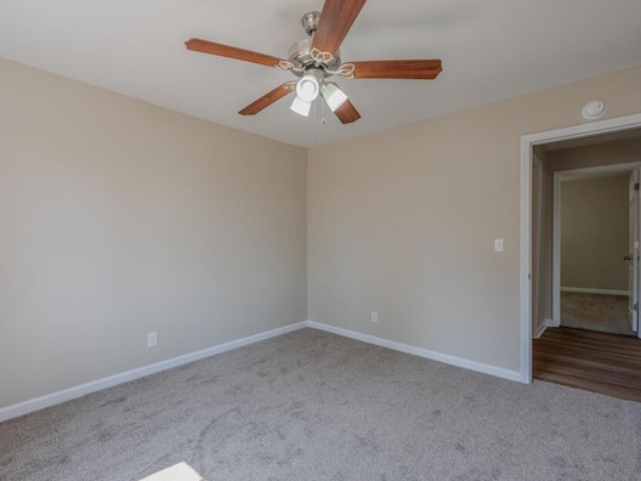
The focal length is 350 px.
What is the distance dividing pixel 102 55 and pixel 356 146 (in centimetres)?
260

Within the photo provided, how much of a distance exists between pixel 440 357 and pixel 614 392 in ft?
4.27

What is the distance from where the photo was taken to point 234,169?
3.71 metres

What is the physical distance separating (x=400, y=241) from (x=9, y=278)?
10.7ft

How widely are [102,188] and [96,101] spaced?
69cm

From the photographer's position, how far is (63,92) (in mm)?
2512

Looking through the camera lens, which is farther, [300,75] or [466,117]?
[466,117]

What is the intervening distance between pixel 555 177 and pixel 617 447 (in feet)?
12.2

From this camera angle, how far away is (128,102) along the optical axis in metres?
2.87

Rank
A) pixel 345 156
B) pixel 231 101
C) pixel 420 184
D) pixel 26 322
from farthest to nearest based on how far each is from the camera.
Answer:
pixel 345 156 → pixel 420 184 → pixel 231 101 → pixel 26 322

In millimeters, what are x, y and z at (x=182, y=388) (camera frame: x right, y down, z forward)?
(-1111, 1187, 2795)

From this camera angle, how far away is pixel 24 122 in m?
2.36

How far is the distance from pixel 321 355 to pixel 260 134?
2502mm

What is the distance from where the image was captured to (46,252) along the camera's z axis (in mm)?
2464

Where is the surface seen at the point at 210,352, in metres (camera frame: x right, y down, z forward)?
(-1.11, 1.13, 3.51)

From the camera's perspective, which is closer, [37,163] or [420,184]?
[37,163]

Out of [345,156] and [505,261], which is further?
[345,156]

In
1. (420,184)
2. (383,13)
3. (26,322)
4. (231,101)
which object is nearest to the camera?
(383,13)

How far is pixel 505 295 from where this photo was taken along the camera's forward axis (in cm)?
302

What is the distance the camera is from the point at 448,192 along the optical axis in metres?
3.34

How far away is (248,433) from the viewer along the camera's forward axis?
7.16 feet

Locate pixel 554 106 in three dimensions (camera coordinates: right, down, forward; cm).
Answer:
(185, -106, 274)

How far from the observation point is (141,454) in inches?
77.5
